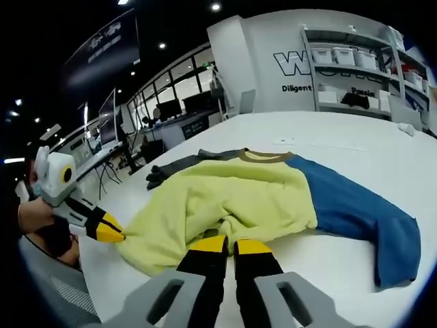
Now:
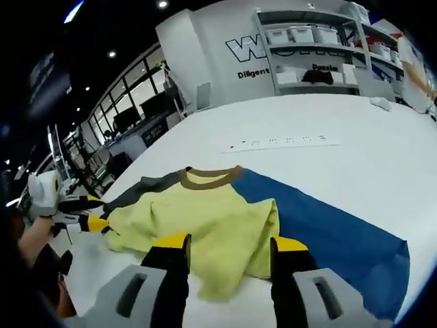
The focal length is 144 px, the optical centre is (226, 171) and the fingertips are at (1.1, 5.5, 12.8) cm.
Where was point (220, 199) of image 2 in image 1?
[276, 170]
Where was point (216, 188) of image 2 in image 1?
[271, 163]
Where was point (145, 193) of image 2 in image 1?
[205, 160]
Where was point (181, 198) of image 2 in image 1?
[241, 166]
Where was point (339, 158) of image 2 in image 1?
[365, 159]
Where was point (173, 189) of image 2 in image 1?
[233, 161]
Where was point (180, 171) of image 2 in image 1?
[238, 150]
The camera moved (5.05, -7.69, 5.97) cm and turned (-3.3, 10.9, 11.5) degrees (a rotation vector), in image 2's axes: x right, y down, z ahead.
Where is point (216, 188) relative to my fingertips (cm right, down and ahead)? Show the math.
Same point in image 1: (271, 163)
Lens distortion: small
Without the rotation = (271, 163) rotated by (3.3, -10.9, -11.5) degrees = (239, 149)
Parallax in y = 149 − 188 = -39 px
Pixels from centre = 149 − 171 = -22 px
Depth = (focal length × move down − pixels from centre × move ahead) / parallax = (144 × (-7.69) − (-22) × 5.97) / (-39) = (-1107.36 − (-131.34)) / (-39) = -976.02 / (-39) = 25.0 cm
Right of the camera = (x − centre x) × depth / focal length = (216 − 226) × 25.0 / 144 = -1.7 cm
Down from the camera = (y − centre y) × depth / focal length = (188 − 171) × 25.0 / 144 = 3.0 cm
From the fingertips = (right, down, depth) − fingertips = (-1.7, 3.0, 25.0) − (1.1, 5.5, 12.8) = (-2.8, -2.5, 12.2) cm
Would the fingertips close on that exact spot? no
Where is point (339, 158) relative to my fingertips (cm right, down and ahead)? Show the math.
Same point in image 1: (365, 159)
Lens distortion: too large to triangulate
Depth by eye ≈ 21.3 cm
Right of the camera ≈ 21.5 cm
Down from the camera ≈ -2.3 cm
From the fingertips = (right, down, depth) − fingertips = (21.5, -2.3, 21.3) − (1.1, 5.5, 12.8) = (20.4, -7.8, 8.5) cm
Would the fingertips close on that exact spot? no
